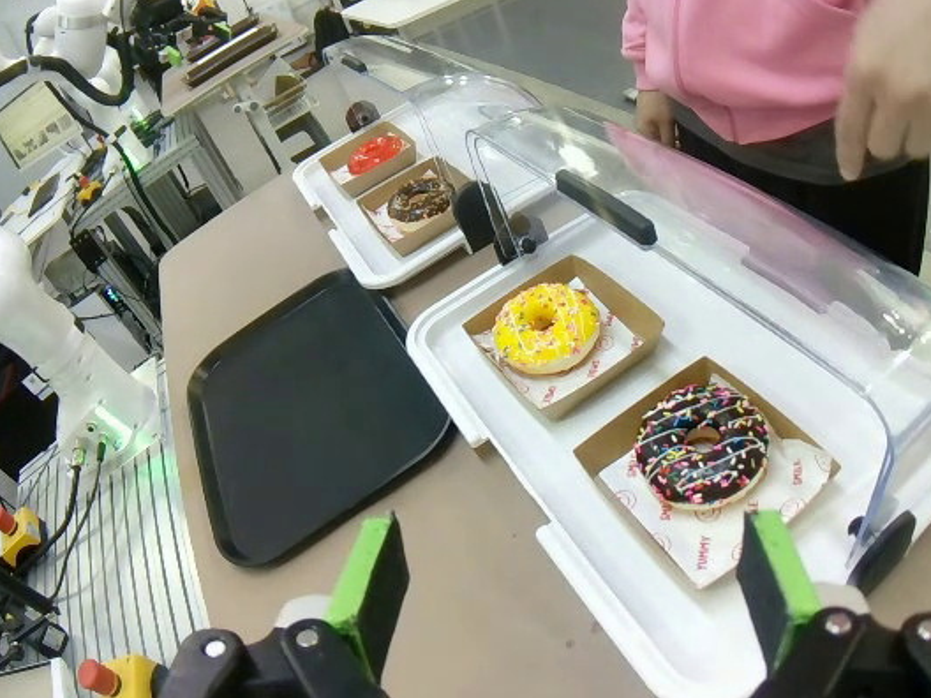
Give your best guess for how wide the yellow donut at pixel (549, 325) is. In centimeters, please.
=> 9.1 cm
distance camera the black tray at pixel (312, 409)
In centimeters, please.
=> 61.1 cm
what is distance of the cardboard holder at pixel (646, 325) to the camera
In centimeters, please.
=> 53.6 cm
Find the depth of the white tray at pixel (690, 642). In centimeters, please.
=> 35.9 cm
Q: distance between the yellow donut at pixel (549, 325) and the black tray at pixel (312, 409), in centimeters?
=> 25.6 cm
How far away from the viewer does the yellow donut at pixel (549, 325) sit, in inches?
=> 22.5 in
